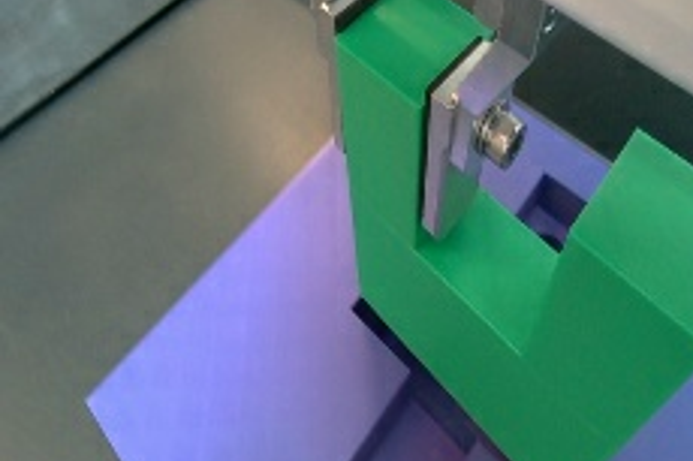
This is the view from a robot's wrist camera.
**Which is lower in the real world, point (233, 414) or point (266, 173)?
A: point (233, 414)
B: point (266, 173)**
B

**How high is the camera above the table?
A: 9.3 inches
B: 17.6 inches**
A

